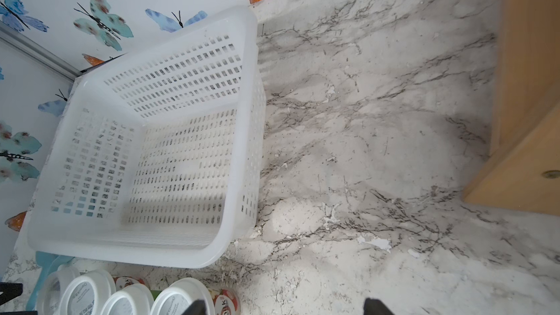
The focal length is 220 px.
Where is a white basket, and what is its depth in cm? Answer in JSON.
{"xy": [148, 191], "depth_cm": 38.2}
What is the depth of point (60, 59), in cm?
63.4
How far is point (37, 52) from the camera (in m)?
0.60
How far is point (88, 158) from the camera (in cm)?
35.7
